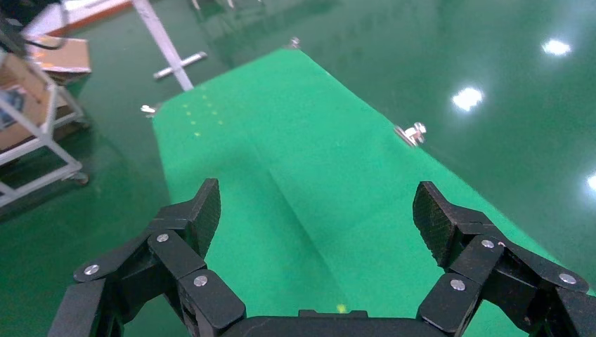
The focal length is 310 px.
- How far back from the lens is the spot at pixel <119, 48> (meters)? Leave out the unit.
= 3.42
- How much further away from here is the spot at pixel <97, 63> than the spot at pixel <305, 243> (meters)? Leave out the unit.
= 2.66
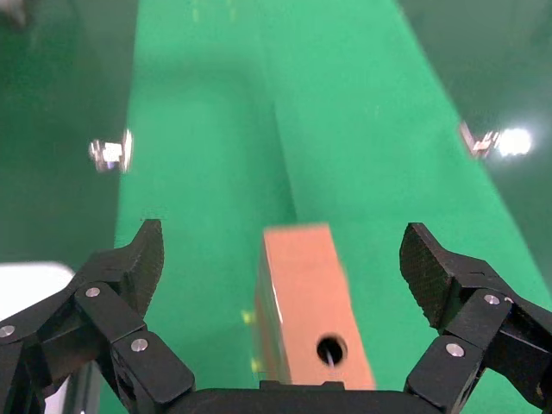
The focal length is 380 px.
- How far back from the lens is the spot at pixel <356, 260> (meters)? Leave out the unit.
= 0.54
